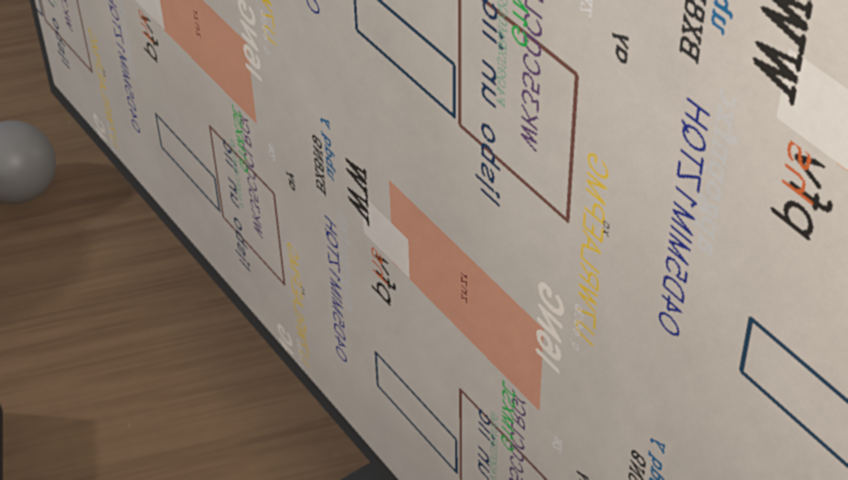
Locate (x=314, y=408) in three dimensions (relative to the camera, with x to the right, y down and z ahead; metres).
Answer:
(-0.050, 0.077, 0.739)

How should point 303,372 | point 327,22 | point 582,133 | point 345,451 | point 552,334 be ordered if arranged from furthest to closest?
point 345,451 → point 303,372 → point 327,22 → point 552,334 → point 582,133

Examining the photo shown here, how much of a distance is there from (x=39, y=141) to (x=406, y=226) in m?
0.41

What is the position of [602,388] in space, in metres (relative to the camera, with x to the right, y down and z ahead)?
(0.045, 0.037, 0.402)

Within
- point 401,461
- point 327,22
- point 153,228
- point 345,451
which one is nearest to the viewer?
point 327,22

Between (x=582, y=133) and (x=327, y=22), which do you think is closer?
(x=582, y=133)

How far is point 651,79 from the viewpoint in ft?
1.07

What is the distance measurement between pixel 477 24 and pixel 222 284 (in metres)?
0.28

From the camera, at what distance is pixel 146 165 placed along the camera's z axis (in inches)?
25.61

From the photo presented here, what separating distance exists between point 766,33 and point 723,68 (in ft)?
0.05

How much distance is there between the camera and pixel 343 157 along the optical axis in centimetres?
47.7

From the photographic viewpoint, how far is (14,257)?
811 mm

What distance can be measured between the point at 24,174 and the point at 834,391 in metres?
0.57

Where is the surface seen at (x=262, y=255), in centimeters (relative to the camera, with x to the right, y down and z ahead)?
(-5.8, 0.6, 57.8)

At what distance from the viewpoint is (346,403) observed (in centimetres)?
57.1

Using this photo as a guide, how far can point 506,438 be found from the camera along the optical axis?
46.6 centimetres

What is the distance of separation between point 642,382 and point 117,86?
0.32 m

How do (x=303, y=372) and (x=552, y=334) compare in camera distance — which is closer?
(x=552, y=334)

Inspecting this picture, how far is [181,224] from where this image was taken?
645 millimetres

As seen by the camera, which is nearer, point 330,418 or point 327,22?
point 327,22

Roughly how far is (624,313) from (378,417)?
189 millimetres

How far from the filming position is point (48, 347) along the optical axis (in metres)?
0.77

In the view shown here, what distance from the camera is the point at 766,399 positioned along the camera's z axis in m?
0.34
